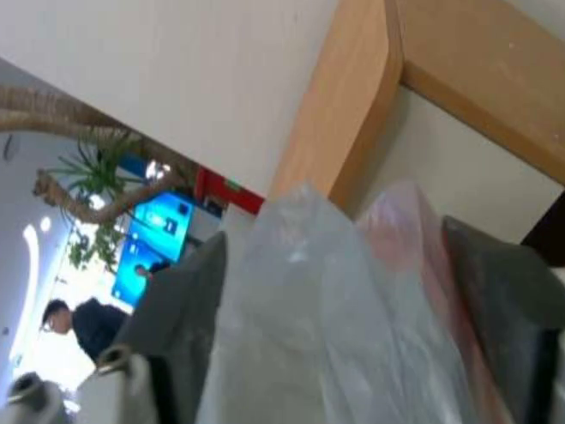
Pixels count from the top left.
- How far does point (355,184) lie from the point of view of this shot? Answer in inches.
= 12.9
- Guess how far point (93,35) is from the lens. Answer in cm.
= 69.5
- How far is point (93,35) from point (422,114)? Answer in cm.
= 59.3
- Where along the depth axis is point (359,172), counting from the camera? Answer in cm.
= 30.4
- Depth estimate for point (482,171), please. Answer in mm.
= 314
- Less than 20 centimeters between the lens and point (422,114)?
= nope
